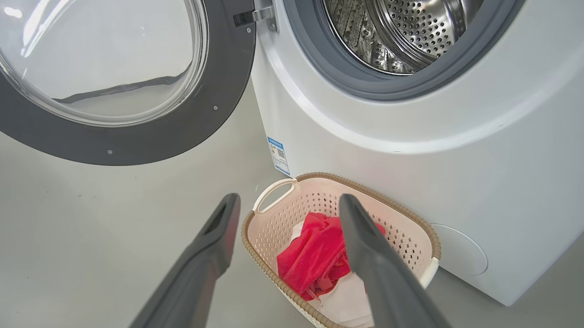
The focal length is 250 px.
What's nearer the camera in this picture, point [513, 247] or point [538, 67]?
Point [538, 67].
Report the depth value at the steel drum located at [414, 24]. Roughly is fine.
0.67 m.
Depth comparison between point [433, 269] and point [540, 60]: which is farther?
Point [433, 269].
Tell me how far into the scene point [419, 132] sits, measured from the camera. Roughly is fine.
0.38 m.
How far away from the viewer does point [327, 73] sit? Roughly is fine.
0.46 m.
